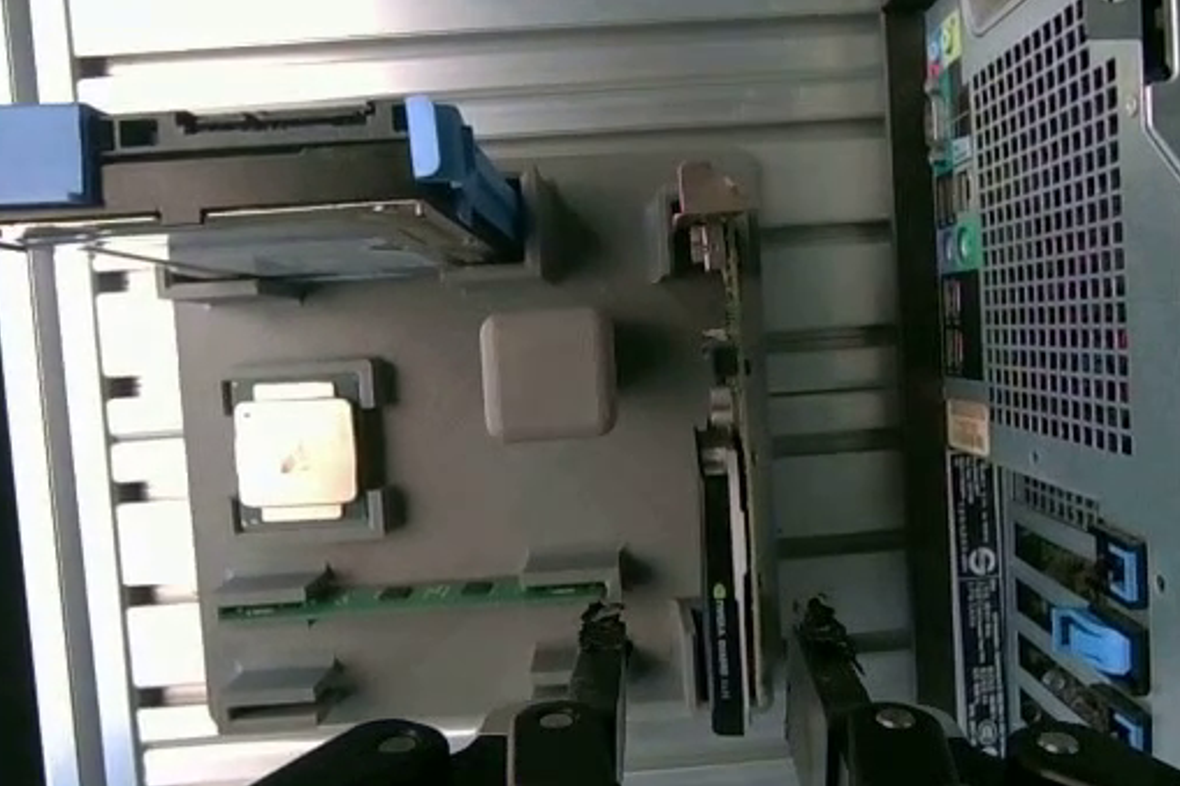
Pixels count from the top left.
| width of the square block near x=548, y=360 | 3 centimeters |
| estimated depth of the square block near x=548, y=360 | 20 centimeters |
